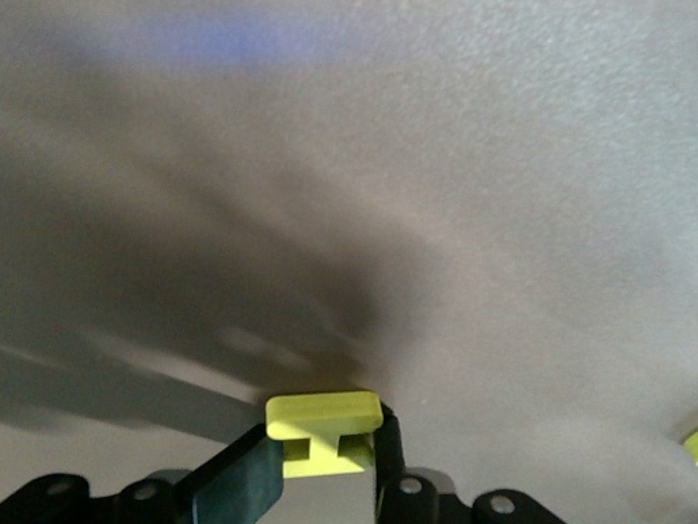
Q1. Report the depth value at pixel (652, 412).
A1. About 171 millimetres

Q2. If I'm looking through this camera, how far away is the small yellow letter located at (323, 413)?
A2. About 138 millimetres

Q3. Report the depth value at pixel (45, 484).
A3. About 111 millimetres

